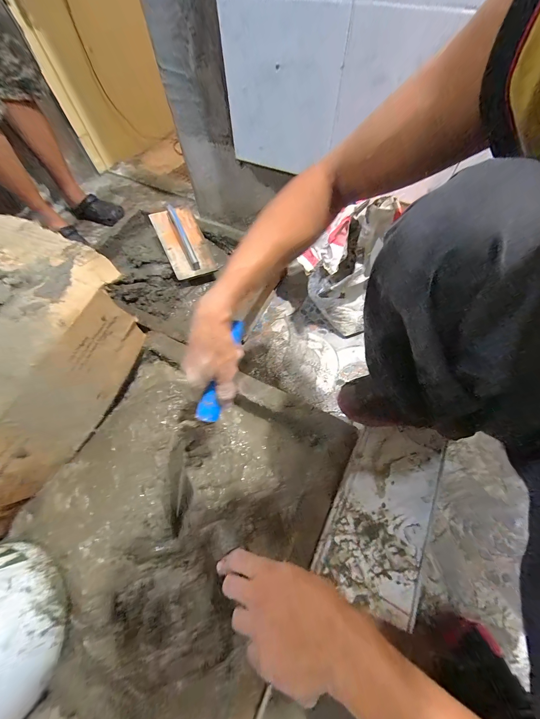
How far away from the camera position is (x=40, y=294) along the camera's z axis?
0.44m

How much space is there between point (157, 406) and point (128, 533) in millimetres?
243

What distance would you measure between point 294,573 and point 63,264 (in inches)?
24.08

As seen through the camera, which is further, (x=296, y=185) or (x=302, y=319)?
(x=302, y=319)

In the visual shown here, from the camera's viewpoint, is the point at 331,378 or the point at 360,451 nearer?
the point at 360,451

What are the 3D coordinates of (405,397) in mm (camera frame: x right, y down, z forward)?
(251, 70, 460)

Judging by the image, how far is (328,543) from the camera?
16.52 inches

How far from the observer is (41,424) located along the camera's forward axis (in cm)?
43.8

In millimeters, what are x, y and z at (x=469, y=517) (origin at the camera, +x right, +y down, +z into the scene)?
(462, 366, 575)

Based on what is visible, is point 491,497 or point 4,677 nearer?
point 4,677

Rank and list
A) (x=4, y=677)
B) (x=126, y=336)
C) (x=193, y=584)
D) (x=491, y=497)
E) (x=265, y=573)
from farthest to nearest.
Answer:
(x=491, y=497) > (x=126, y=336) > (x=193, y=584) > (x=4, y=677) > (x=265, y=573)

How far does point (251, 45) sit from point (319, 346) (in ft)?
2.34

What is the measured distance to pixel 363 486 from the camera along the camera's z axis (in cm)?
45.9

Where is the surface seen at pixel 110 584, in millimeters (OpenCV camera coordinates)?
(-275, 388, 426)

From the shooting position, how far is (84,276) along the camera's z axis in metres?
0.46

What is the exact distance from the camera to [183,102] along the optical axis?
669 mm

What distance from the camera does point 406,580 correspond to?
39.7 cm

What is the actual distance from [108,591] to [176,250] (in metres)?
0.84

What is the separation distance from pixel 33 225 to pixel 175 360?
0.41m

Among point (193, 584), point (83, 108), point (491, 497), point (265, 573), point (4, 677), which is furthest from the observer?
point (83, 108)

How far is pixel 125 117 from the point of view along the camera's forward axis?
4.219ft

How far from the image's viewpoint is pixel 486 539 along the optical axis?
1.832 feet

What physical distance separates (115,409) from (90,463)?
0.12m
